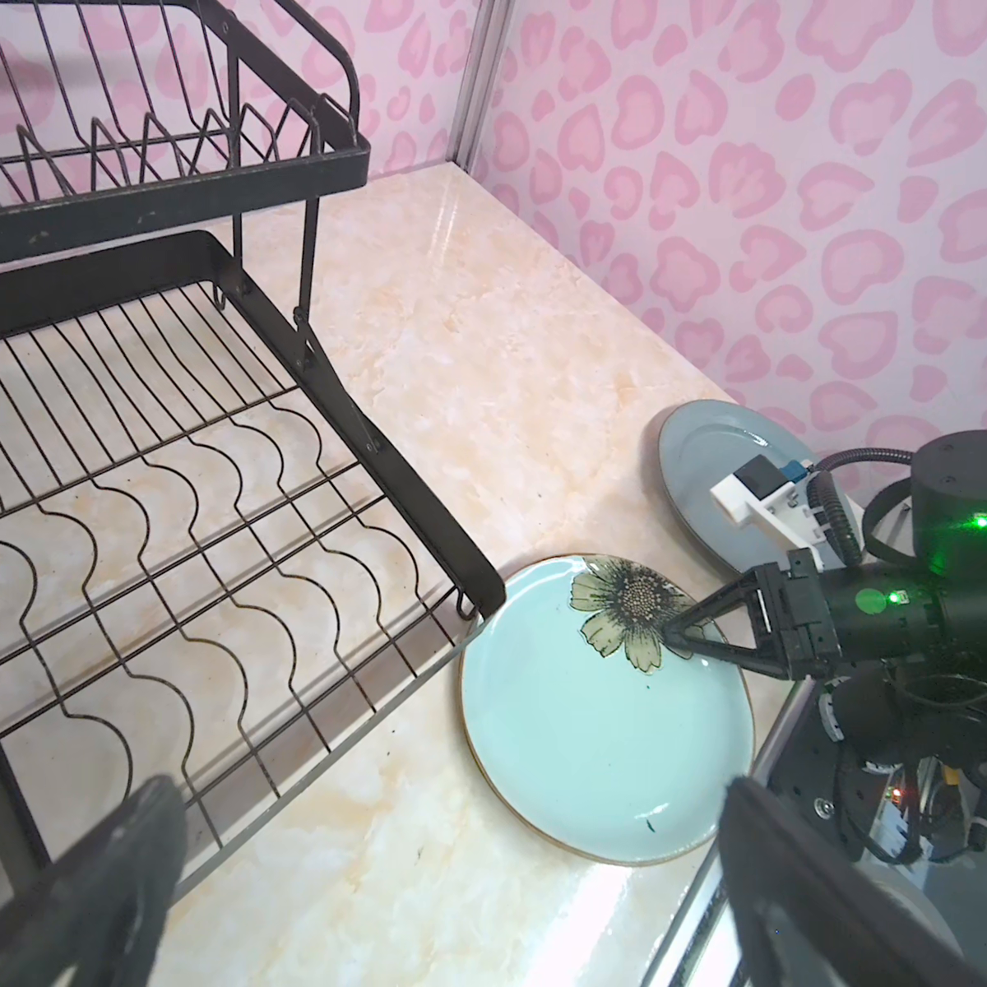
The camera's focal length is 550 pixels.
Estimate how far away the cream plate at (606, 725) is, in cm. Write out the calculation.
Physical size ≈ 21.2 cm
Opposite edges: (536, 828), (680, 591)
Size in the image = √((680 − 536)² + (828 − 591)²) = 277 px
Distance = focal length × physical size / size in the image = 550 × 21.2 / 277 = 42.1 cm
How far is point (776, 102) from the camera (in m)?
0.574
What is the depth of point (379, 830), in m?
0.340
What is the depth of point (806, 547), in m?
0.362
